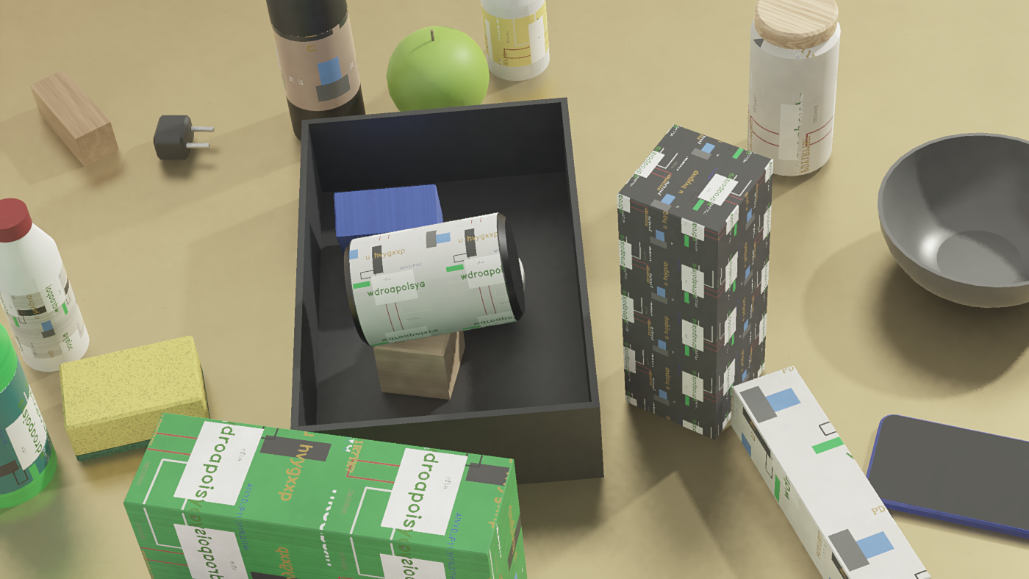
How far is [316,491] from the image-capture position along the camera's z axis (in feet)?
3.526

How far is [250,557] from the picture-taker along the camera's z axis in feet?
3.587

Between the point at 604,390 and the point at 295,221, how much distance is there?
29.4 cm

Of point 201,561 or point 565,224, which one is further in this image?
point 565,224

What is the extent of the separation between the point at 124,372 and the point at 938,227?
0.598m

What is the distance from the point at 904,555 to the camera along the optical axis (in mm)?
1161

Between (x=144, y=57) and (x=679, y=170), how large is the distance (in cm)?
60.9

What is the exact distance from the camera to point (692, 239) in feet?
3.782

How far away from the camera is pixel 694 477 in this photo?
1.264 m

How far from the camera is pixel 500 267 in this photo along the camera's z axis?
1.236 metres

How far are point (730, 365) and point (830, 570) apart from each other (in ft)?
0.501

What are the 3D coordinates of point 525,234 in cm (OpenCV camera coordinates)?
(0.9, -4.2, 142.4)

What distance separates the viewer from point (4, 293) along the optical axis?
51.60 inches

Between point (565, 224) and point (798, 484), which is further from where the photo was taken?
point (565, 224)

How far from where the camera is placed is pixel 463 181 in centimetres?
146.8

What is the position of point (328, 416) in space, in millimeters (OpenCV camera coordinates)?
(-130, 89, 1317)

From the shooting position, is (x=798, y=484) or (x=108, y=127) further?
(x=108, y=127)
